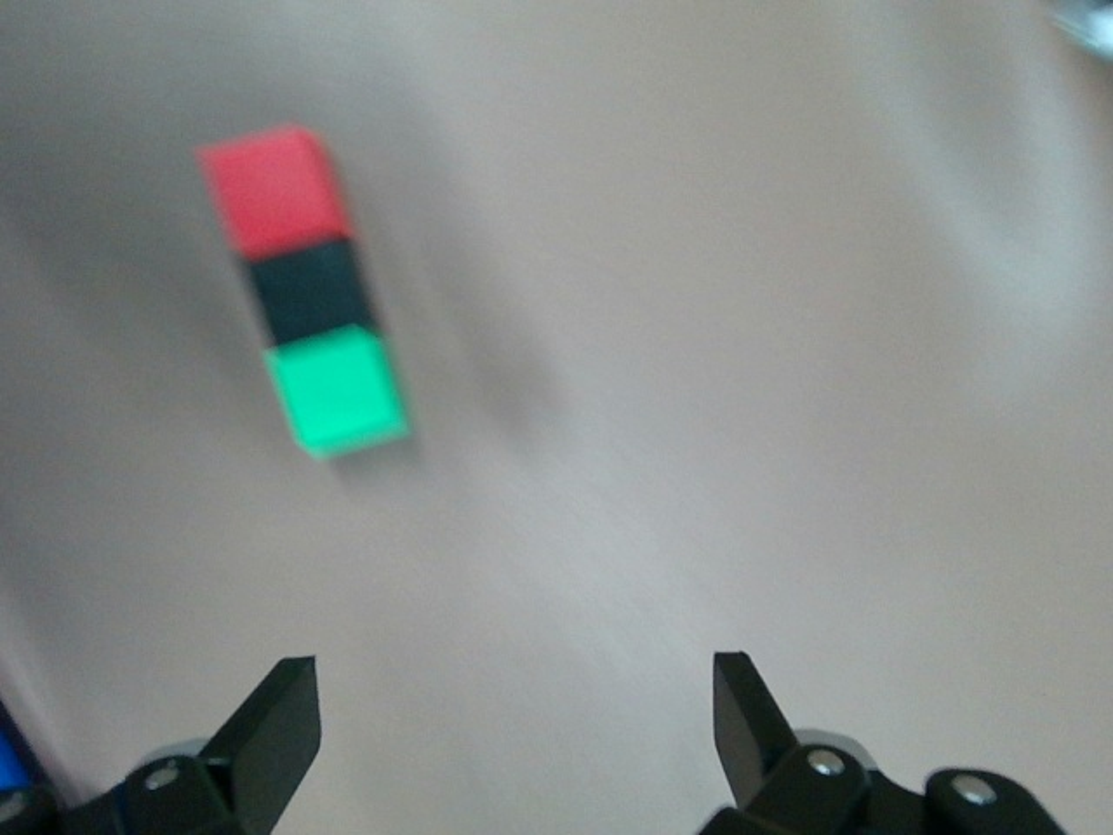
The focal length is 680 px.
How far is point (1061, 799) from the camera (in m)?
0.350
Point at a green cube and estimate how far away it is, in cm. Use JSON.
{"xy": [339, 392], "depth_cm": 22.8}
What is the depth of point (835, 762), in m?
0.102
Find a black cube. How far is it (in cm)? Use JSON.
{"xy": [313, 289], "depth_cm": 22.4}
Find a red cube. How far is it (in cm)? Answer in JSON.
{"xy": [270, 188], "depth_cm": 21.8}
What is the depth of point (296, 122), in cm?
25.4
